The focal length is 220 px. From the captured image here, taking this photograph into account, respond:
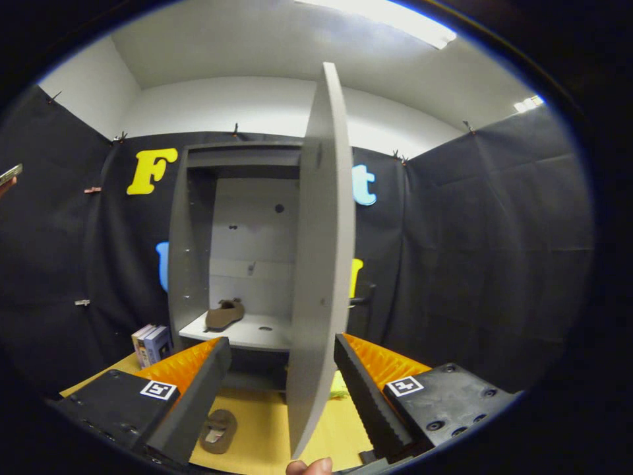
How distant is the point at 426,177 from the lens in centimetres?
122.4

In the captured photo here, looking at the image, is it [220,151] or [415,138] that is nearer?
[220,151]

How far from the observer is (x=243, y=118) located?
40.73 inches

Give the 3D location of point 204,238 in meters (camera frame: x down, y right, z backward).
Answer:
(0.001, -0.379, -0.663)

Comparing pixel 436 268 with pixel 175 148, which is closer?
pixel 175 148

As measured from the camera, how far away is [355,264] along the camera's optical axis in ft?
4.283

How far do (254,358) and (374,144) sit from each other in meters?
1.609

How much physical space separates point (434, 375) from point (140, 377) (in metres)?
0.134

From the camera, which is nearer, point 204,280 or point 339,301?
point 339,301

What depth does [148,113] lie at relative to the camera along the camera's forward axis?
32.42 inches

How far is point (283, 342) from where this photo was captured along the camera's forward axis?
1.685ft

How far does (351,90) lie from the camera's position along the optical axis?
140.1 centimetres

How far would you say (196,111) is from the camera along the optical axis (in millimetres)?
940

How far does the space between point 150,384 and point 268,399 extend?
0.751 metres

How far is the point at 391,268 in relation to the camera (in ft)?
4.488

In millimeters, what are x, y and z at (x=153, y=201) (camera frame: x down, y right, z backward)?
(-207, -749, -792)

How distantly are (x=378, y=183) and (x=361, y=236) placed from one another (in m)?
0.440
